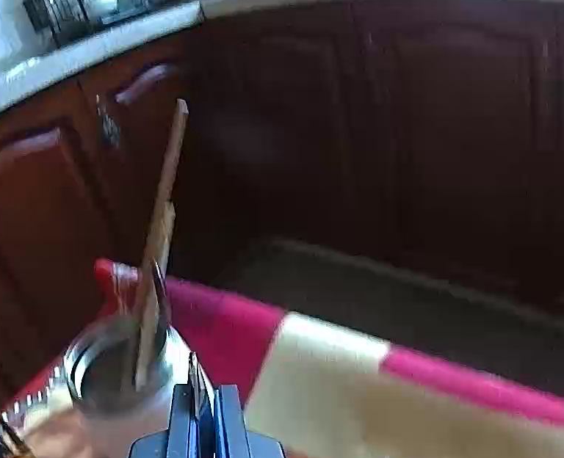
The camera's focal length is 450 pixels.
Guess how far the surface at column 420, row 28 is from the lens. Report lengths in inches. 30.7 in
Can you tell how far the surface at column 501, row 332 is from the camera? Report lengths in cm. 97.3 cm
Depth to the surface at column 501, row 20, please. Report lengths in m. 0.676 m
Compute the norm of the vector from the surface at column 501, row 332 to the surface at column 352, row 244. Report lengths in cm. 45.8 cm
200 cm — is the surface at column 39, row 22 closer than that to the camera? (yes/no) yes
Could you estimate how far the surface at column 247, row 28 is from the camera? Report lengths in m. 0.990 m
